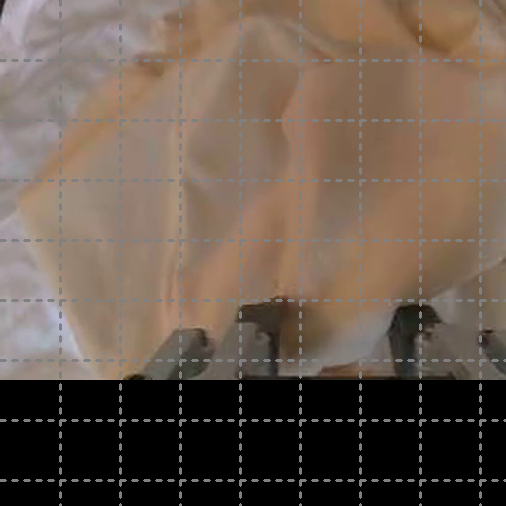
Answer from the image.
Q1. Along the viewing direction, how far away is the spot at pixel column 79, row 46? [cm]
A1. 66.1

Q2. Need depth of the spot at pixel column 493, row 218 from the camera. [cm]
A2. 19.3

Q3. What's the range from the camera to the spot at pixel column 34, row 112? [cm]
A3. 64.0

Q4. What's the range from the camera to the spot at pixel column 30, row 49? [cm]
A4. 75.6

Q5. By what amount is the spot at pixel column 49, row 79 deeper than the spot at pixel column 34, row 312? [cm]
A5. 19.0

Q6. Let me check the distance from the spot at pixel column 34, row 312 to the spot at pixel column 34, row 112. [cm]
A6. 23.8

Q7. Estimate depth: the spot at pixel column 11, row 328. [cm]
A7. 48.5

